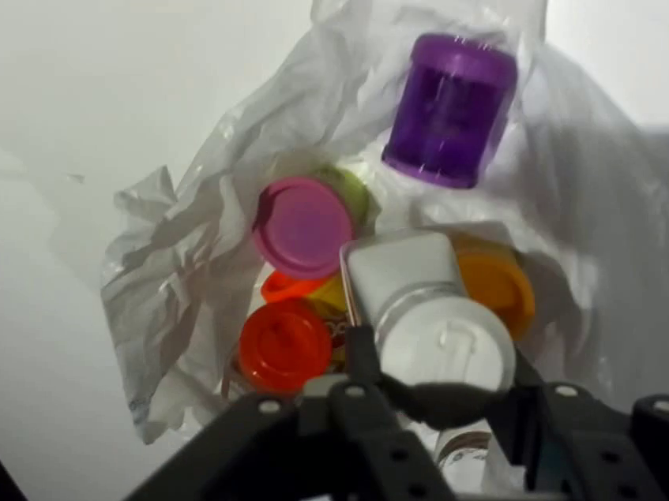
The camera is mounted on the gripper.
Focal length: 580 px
Measured across, the purple tub comes to 4.8 centimetres.
The photo places the open white plastic bag at a depth of 27.0 centimetres.
When the purple tub and the white bottle are compared by camera distance, the farther is the purple tub.
